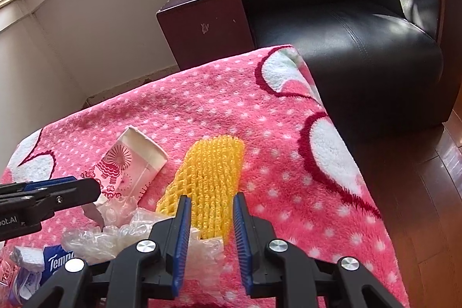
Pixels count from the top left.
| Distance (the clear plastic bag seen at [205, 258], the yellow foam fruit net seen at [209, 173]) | 6.8 cm. |
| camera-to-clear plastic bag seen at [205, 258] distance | 12.2 cm. |
